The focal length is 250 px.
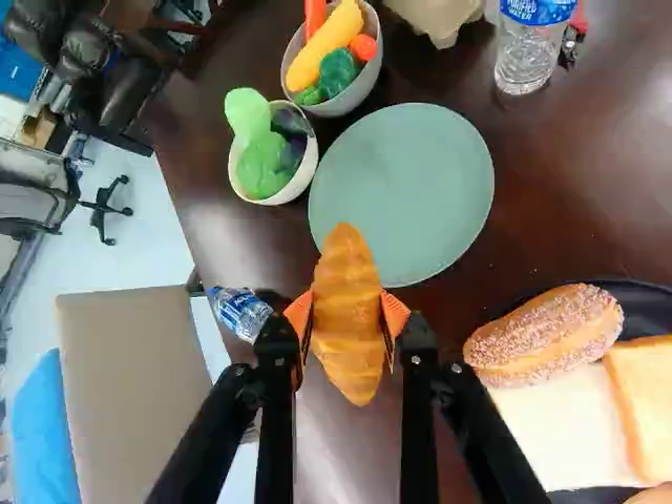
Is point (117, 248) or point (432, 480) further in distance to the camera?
point (117, 248)

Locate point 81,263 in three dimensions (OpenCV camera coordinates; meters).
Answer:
(-2.817, 0.014, 2.590)

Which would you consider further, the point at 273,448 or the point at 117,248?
the point at 117,248

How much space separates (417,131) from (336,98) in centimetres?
12.1

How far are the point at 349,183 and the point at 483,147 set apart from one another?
18.0cm

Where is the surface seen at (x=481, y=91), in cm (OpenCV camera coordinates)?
(17.1, -21.7, 31.6)

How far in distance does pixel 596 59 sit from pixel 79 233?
4075 millimetres

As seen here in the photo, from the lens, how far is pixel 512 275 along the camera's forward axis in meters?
0.281

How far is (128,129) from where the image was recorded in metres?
1.801

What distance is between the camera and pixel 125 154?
2.427 metres

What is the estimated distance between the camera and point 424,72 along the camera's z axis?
355 millimetres

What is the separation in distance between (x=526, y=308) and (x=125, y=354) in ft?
2.531

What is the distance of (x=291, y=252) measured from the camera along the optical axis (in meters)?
0.421

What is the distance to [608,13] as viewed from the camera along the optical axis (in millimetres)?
258

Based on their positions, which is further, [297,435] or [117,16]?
[117,16]

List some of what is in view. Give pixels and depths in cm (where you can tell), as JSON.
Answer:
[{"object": "sprinkled roll", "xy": [546, 334], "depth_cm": 20.7}, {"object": "armchair", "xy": [130, 389], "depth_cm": 53.4}, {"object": "croissant", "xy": [349, 327], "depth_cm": 17.2}, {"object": "black plate", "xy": [663, 298]}, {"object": "green plate", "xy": [404, 194], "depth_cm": 34.1}]

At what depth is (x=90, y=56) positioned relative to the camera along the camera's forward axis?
1.652 meters

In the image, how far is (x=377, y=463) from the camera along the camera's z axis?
12.55 inches
